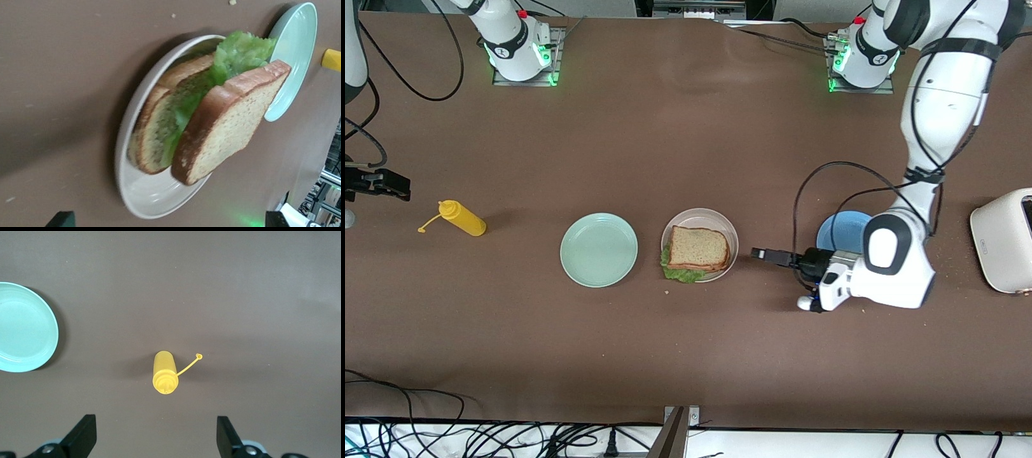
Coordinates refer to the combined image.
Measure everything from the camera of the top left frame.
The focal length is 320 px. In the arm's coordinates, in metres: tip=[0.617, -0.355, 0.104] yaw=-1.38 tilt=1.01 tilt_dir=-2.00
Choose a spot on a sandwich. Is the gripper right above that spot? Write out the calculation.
Sandwich: pixel (215, 119)
Where the gripper would land: (48, 132)
Gap right in the image ≈ 0.086 m
Gap up in the image ≈ -0.006 m (as if seen from straight overhead; perspective puts the point's pixel above the landing spot)
Image right, in the arm's axes = (cos(yaw), sin(yaw)) = (cos(-1.38), sin(-1.38)) = (0.190, -0.982)
Image up, in the arm's axes = (-sin(yaw), cos(yaw)) = (0.982, 0.190)
Move = gap right × image right + gap up × image up = 0.086 × (0.190, -0.982) + (-0.006) × (0.982, 0.190) = (0.010, -0.086) m
Target = tip + move = (0.617, -0.355) + (0.010, -0.086) = (0.627, -0.441) m
Length of the move = √(0.010² + (-0.086)²) = 0.087 m
Lined up (within 0.02 m)? 0.087 ≥ 0.02, so no
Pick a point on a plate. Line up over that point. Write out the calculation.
Plate: pixel (150, 194)
Where the gripper would land: (48, 132)
Gap right in the image ≈ 0.073 m
Gap up in the image ≈ -0.131 m
Image right, in the arm's axes = (cos(yaw), sin(yaw)) = (cos(-1.38), sin(-1.38)) = (0.190, -0.982)
Image up, in the arm's axes = (-sin(yaw), cos(yaw)) = (0.982, 0.190)
Move = gap right × image right + gap up × image up = 0.073 × (0.190, -0.982) + (-0.131) × (0.982, 0.190) = (-0.115, -0.097) m
Target = tip + move = (0.617, -0.355) + (-0.115, -0.097) = (0.502, -0.452) m
Length of the move = √((-0.115)² + (-0.097)²) = 0.150 m
Lined up before moving (within 0.02 m)? 0.150 ≥ 0.02, so no
